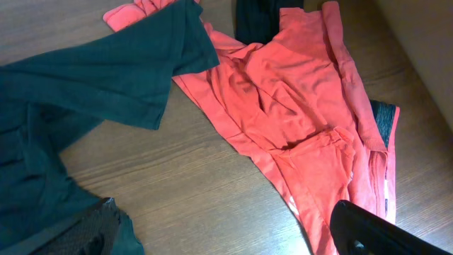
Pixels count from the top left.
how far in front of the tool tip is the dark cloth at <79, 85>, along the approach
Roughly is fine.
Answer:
32 centimeters
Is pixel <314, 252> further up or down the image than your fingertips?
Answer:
Down
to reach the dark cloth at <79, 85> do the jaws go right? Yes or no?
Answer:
No
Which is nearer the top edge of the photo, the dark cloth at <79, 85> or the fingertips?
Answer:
The dark cloth at <79, 85>
